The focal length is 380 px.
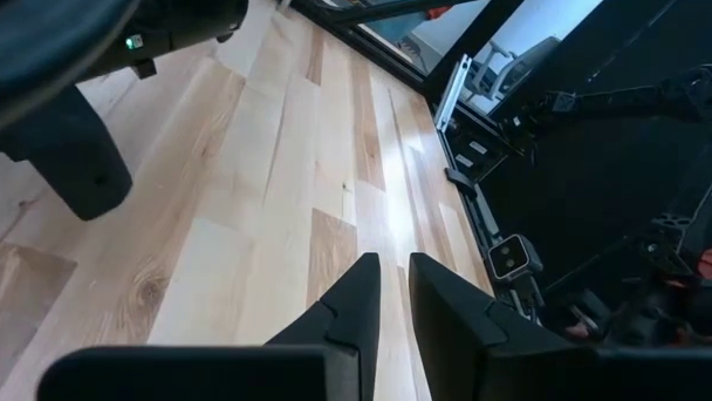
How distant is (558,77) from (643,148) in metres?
0.952

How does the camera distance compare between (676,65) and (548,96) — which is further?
(676,65)

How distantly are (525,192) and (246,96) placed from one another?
261.2 cm

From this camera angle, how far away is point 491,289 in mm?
424

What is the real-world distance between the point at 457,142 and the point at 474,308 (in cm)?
78.6

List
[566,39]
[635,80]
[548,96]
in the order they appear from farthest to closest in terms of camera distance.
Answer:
[566,39]
[635,80]
[548,96]

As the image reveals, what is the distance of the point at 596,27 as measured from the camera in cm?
263.8

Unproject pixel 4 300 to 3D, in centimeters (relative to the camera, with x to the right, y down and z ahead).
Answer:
(-15.5, 4.4, 16.7)

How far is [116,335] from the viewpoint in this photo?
0.598 feet

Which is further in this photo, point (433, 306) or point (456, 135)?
point (456, 135)

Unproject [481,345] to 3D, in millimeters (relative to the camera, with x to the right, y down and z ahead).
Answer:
(20, 23, 58)

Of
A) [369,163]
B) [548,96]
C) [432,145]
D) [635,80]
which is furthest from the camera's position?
[635,80]

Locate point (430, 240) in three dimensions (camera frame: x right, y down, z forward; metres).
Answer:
(0.081, 0.044, 0.413)

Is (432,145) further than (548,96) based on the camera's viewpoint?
No

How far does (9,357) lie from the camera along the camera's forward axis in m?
0.156

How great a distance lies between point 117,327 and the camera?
18.5 centimetres

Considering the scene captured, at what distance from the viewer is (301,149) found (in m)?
0.379

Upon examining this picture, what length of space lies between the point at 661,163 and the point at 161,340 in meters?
2.456

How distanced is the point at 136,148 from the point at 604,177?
251.1 cm

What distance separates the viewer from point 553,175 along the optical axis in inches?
98.24

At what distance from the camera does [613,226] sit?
2.035 metres

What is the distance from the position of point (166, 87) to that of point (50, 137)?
0.678 feet

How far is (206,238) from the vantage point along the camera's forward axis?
9.76 inches
